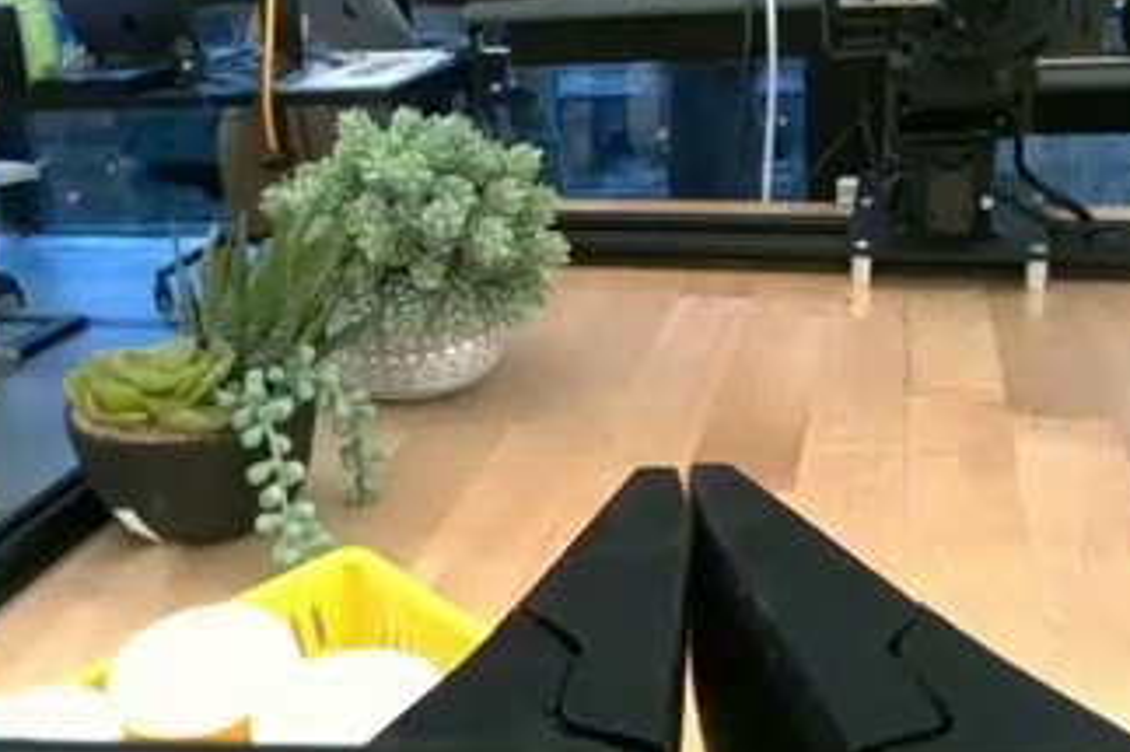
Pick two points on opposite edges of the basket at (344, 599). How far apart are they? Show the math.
Physical size ≈ 6.5 cm
Edge pixels: (247, 592), (473, 620)
Size in the image = √((473 - 247)² + (620 - 592)²) = 228 px
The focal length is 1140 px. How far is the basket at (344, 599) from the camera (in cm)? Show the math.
Depth = focal length · physical size / size in the image = 1140 · 6.5 / 228 = 32.5 cm
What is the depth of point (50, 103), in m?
2.199
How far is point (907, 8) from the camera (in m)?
0.543
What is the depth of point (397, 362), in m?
0.558
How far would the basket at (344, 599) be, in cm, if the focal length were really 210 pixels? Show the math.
Depth = focal length · physical size / size in the image = 210 · 6.5 / 228 = 6.0 cm
